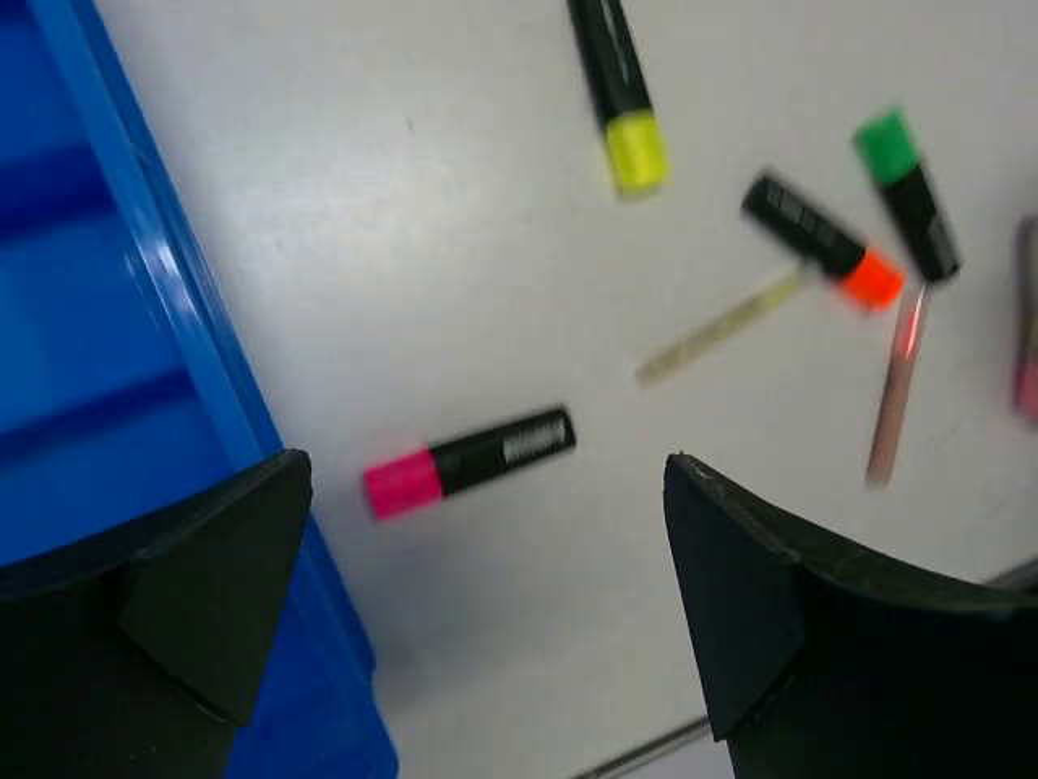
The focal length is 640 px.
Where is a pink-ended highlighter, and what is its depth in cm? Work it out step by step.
Location: (401, 486)
Edge pixels: (369, 497), (572, 424)
Size in pixels = sqrt((572 - 369)^2 + (497 - 424)^2) = 216 px
True size: about 10.5 cm
Distance = focal length * true size / size in pixels = 640 * 10.5 / 216 = 31.1 cm
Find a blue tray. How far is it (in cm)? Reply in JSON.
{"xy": [132, 404], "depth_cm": 27.4}
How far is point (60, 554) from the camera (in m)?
0.09
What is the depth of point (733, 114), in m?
0.34
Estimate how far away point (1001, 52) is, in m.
0.38
